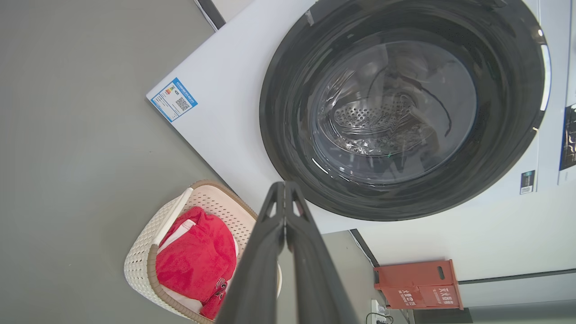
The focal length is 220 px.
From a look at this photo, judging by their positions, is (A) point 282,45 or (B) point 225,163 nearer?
(A) point 282,45

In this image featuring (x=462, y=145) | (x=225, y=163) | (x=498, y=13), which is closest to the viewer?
(x=498, y=13)

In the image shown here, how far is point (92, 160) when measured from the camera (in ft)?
1.357

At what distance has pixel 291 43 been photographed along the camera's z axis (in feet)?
1.169

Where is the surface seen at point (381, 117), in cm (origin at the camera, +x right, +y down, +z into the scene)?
(20.3, -8.2, 46.7)

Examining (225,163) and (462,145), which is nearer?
(462,145)

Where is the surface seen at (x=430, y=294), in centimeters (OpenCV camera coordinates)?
(99.4, 95.5, 147.0)

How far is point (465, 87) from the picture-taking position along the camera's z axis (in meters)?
0.370

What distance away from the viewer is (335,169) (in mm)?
521

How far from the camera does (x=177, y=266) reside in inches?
16.54

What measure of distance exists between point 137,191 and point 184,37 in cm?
54.7

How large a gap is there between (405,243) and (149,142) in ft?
5.178

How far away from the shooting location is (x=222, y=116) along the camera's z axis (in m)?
0.509

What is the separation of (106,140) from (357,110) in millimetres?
525

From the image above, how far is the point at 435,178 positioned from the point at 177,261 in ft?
1.803

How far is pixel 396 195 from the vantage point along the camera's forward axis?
1.640 feet

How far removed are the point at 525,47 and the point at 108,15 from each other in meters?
0.849

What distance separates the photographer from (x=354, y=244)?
1.431m

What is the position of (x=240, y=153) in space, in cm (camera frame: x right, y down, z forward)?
(-11.6, -0.6, 56.5)

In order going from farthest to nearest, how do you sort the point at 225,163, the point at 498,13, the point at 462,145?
the point at 225,163, the point at 462,145, the point at 498,13

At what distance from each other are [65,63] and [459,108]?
77.4 centimetres

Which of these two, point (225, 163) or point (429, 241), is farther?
point (429, 241)

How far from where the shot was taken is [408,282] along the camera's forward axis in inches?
58.80
